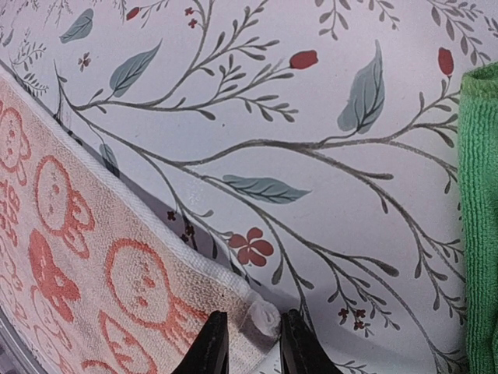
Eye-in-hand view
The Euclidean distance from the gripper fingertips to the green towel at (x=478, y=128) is 0.10 m.
